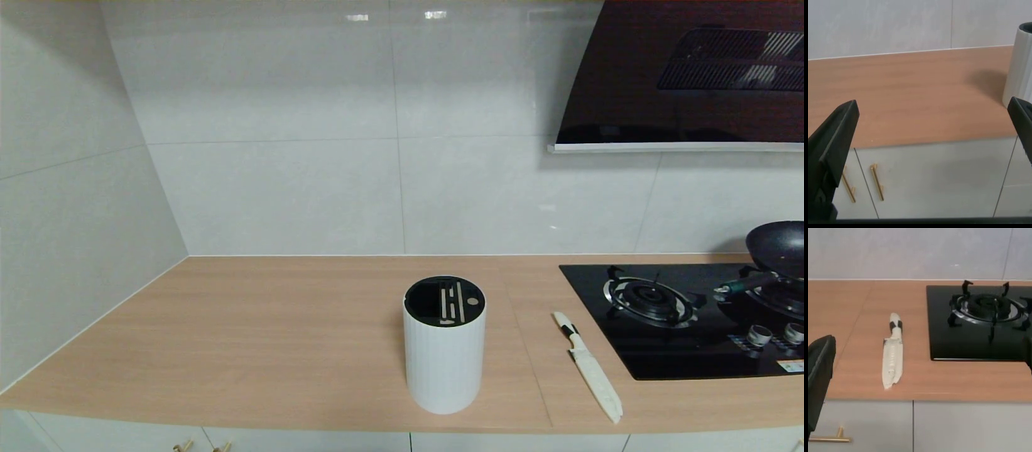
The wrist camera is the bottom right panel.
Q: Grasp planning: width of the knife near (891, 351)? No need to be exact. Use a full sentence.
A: Measured across, the knife near (891, 351) comes to 4 centimetres.
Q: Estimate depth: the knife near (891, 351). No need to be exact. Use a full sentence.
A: The knife near (891, 351) lies at roughly 52 centimetres from the camera.
